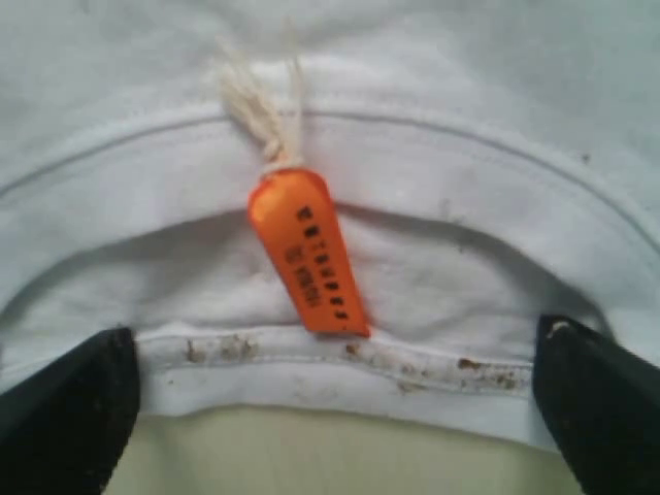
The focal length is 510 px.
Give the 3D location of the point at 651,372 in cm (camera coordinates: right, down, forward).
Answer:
(5.6, 2.5, 8.8)

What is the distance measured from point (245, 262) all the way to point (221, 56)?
4.4cm

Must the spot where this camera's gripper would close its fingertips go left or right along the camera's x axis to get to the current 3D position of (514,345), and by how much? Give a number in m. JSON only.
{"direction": "right", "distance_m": 0.041}

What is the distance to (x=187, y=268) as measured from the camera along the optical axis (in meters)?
0.114

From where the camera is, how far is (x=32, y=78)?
96mm

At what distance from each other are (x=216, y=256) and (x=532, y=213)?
6.7cm

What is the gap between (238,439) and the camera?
14.4 cm

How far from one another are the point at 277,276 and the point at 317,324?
0.014 metres

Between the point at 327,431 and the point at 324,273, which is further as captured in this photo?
the point at 327,431

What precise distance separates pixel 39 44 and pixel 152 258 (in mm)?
46

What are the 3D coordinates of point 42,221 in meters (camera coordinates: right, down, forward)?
(-0.060, -0.001, 0.108)

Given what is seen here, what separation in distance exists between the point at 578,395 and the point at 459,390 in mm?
29

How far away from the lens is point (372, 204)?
3.94 inches

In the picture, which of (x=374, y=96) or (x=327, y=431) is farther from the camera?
(x=327, y=431)

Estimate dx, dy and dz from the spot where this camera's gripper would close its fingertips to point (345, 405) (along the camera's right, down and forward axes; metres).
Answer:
(0.003, 0.014, 0.009)

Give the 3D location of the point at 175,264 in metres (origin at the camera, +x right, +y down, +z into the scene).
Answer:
(-0.034, 0.009, 0.113)

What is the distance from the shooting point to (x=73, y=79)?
0.318 ft

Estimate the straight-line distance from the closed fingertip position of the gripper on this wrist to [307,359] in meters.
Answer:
0.009

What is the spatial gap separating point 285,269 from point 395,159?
1.23 inches

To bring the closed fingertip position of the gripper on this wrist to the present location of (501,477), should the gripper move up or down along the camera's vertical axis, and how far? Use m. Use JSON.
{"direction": "down", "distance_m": 0.040}

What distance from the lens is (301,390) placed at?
0.128 meters

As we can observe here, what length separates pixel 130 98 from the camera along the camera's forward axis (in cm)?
9.8

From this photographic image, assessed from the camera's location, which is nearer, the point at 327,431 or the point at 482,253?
the point at 482,253

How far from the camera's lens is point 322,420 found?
0.139m

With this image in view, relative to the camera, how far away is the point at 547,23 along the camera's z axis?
88 millimetres
